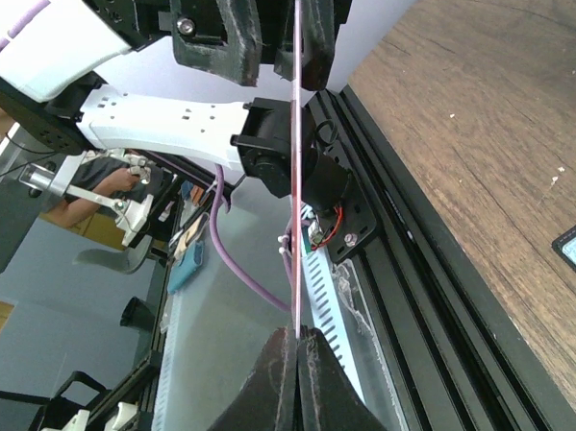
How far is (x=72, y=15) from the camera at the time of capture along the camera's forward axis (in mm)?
295

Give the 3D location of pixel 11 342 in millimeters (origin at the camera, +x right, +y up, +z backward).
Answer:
(-1803, -826, -2436)

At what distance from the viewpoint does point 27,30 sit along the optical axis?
1.094 ft

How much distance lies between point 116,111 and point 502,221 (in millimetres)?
399

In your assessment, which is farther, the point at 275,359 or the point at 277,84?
the point at 277,84

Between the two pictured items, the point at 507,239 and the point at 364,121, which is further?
the point at 364,121

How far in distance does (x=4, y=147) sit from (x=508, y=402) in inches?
34.36

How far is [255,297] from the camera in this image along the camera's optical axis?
0.531 m

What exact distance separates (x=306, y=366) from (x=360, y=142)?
468mm

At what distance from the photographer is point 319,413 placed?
5.8 centimetres

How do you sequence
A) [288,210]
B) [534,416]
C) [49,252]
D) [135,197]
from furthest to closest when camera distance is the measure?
[49,252] > [135,197] > [288,210] > [534,416]

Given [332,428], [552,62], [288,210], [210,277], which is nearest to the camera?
[332,428]

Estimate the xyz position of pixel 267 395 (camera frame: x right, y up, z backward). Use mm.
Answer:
(-3, -29, -61)

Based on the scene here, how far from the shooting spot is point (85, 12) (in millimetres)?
285

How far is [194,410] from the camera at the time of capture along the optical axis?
51.9 cm

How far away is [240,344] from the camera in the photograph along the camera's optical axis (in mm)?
503

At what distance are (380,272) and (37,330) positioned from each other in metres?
2.924

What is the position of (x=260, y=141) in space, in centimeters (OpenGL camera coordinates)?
(-2.8, 7.5, -38.0)

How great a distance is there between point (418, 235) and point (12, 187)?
77.4 cm

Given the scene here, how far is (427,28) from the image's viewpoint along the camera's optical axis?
1.655 ft

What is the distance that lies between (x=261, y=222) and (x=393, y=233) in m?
0.301

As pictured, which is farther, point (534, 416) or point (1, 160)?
point (1, 160)

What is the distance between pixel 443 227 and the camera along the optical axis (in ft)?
1.093
